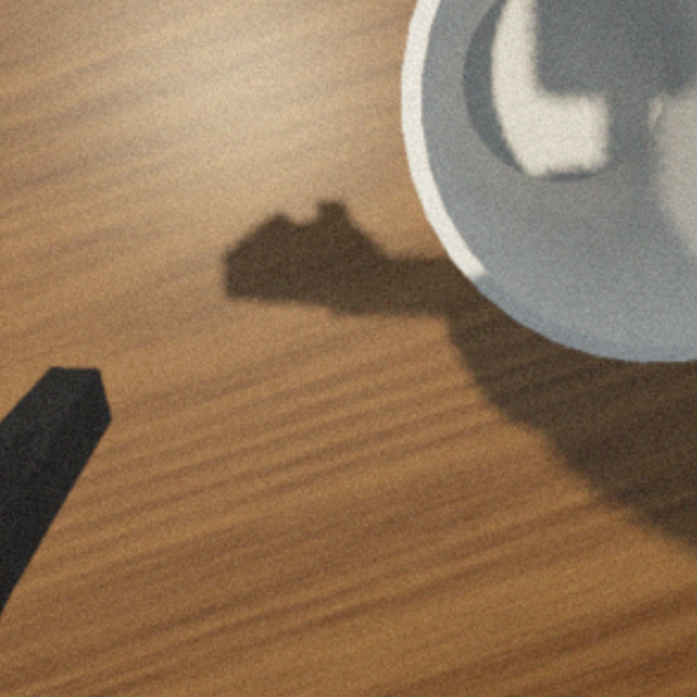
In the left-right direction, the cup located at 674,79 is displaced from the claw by 5.7 centimetres to the right.
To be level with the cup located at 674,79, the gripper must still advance 12.5 centimetres.
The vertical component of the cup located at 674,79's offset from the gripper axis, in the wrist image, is 0.7 centimetres up.
